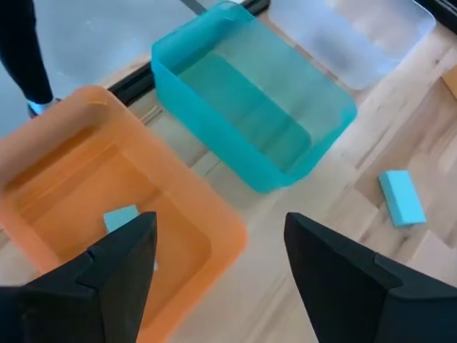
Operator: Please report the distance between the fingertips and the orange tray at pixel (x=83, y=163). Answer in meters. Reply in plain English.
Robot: My estimate: 0.227 meters.
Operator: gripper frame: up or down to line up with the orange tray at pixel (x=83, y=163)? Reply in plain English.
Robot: The gripper should go down.
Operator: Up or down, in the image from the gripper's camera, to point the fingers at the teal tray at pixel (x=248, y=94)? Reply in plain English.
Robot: Shift up.
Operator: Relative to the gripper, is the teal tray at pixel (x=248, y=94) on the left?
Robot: no
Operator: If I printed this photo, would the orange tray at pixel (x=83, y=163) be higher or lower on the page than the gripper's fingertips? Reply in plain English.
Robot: The orange tray at pixel (x=83, y=163) is higher in the photo.
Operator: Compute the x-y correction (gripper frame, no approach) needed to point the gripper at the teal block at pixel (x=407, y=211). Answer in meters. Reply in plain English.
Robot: You'd move 0.215 meters to the right and 0.095 meters down.
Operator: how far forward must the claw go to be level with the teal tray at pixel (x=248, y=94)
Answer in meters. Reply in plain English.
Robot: About 0.284 meters, forward only.
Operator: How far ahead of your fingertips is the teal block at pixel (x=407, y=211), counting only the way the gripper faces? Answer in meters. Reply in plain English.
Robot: The teal block at pixel (x=407, y=211): 0.202 meters.
